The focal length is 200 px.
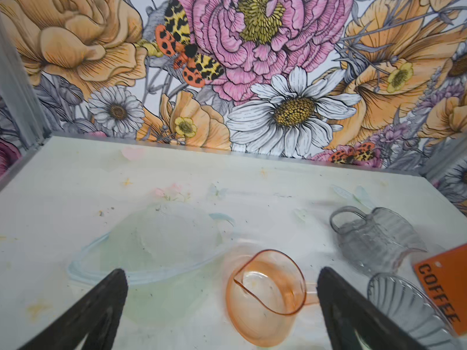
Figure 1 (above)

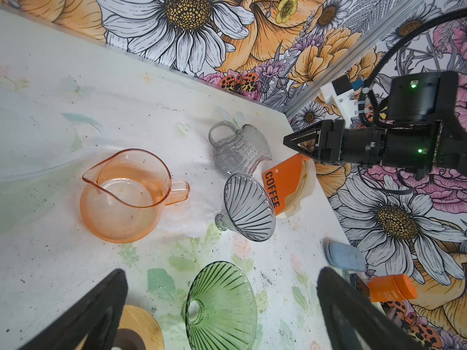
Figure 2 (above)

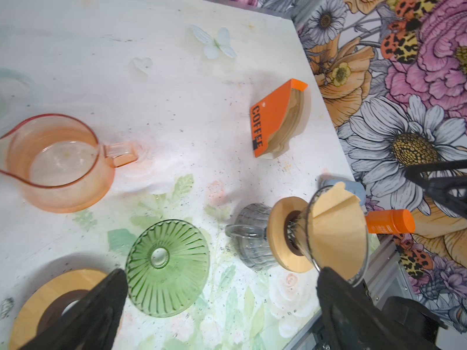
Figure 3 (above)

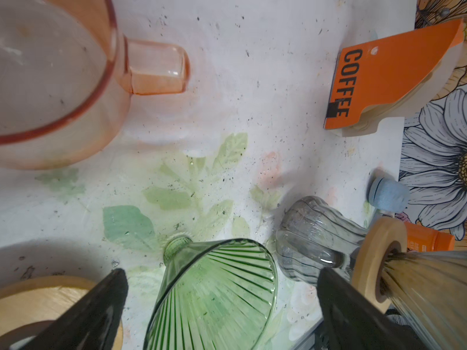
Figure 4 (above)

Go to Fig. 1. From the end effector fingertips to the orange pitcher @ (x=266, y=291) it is 11 in.
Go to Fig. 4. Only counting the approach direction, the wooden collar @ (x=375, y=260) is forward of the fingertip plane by 2 in.
